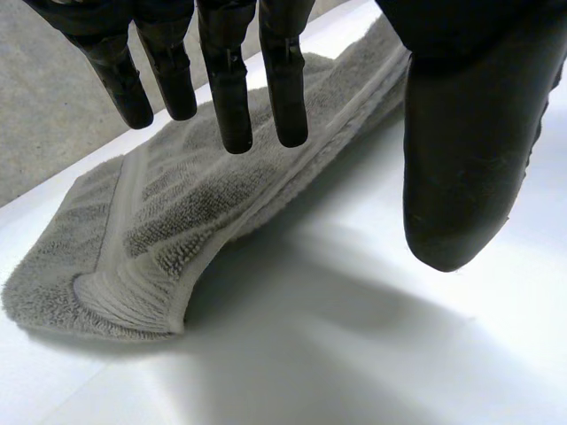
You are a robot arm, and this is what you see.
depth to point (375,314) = 159 mm
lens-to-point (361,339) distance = 152 mm
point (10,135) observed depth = 547 mm
